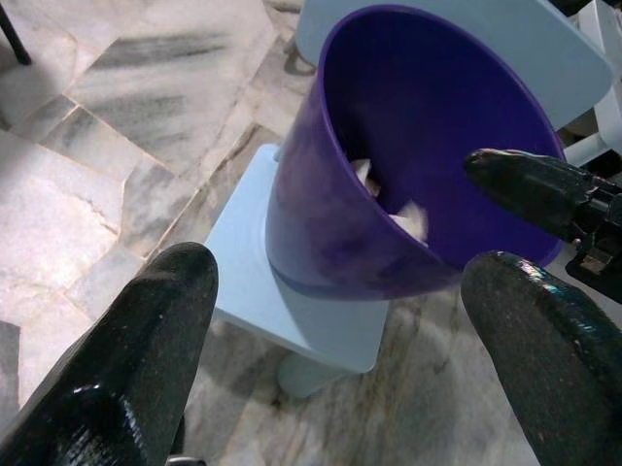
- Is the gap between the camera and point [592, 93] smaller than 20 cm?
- no
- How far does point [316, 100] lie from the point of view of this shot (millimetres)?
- 304 mm
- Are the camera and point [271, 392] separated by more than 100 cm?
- no
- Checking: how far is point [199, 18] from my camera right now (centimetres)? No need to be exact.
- 107 cm
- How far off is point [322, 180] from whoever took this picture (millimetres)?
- 313 mm
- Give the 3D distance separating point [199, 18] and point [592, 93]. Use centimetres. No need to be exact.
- 97 cm
